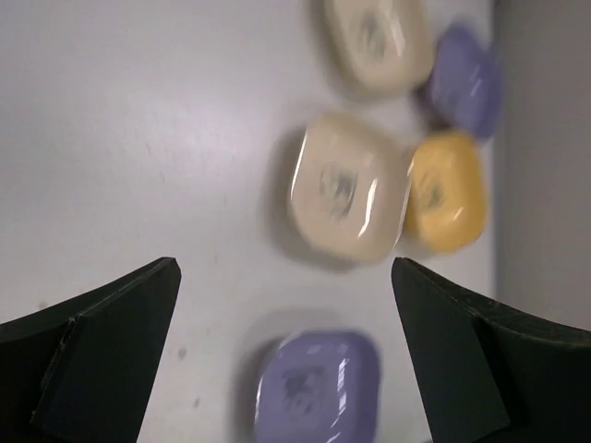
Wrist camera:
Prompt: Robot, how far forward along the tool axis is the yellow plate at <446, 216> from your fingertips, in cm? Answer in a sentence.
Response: The approach depth from the fingertips to the yellow plate at <446, 216> is about 23.4 cm.

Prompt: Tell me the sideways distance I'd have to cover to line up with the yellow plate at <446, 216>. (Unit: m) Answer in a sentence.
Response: Measured sideways from the fingers, the position of the yellow plate at <446, 216> is 0.206 m to the right.

